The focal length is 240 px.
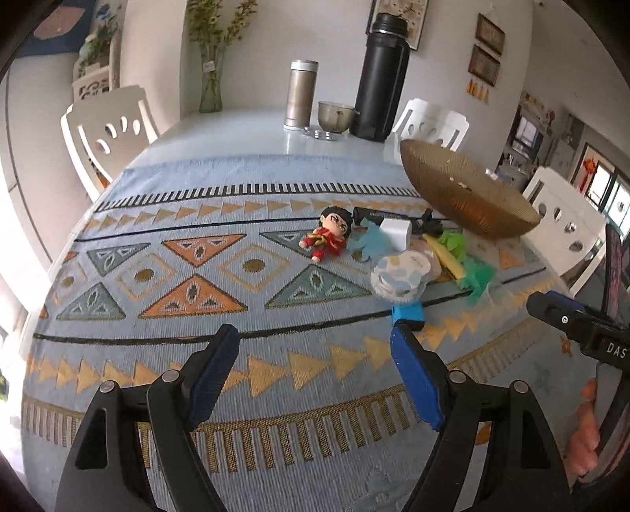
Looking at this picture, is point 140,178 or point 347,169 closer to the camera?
point 140,178

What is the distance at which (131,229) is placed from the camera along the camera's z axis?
0.681 feet

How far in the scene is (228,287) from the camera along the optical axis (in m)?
0.178

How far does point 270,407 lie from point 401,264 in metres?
0.140

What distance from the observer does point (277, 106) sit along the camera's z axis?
81.2cm

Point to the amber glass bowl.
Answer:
[465,193]

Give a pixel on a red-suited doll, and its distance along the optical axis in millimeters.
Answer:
(329, 236), 213 millimeters

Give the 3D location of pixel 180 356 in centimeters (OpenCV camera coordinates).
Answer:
(-8.5, 6.0, 13.1)

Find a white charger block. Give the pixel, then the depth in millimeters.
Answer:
(395,232), 215 millimeters

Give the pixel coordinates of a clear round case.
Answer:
(401, 275)

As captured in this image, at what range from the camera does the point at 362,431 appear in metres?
0.114

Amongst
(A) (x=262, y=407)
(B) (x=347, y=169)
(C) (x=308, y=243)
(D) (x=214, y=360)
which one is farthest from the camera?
(B) (x=347, y=169)

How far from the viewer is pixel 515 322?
186mm

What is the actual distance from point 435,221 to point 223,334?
0.259 meters

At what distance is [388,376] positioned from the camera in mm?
142

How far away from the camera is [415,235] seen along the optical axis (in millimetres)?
267

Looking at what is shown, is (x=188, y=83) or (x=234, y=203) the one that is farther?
(x=188, y=83)

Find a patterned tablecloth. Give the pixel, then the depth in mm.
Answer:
(205,275), 182 mm

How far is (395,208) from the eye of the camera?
0.308 m

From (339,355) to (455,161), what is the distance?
1.496ft

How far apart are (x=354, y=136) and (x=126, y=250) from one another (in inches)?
24.14

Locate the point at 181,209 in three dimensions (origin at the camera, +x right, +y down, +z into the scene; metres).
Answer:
(-0.149, -0.061, 0.243)
